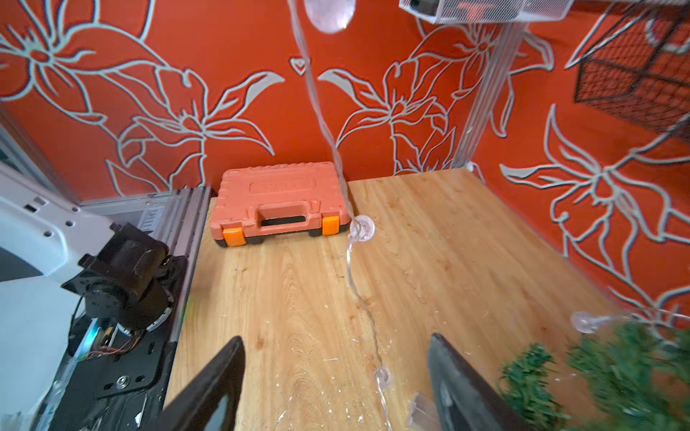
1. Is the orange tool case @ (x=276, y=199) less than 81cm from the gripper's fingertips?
Yep
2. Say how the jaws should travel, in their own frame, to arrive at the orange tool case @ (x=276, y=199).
Left 12.9cm, down 11.7cm, forward 39.1cm
